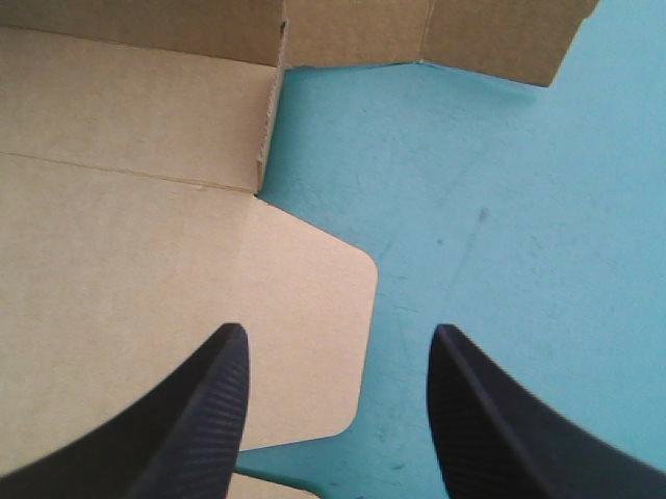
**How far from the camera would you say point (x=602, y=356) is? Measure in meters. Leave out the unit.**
0.361

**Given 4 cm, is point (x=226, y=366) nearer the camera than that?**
No

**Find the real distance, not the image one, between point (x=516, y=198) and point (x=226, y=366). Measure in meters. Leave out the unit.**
0.327

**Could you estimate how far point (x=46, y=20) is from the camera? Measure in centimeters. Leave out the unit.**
38.0

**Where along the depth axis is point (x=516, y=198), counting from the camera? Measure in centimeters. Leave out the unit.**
38.2

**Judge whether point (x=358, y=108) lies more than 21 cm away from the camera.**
Yes

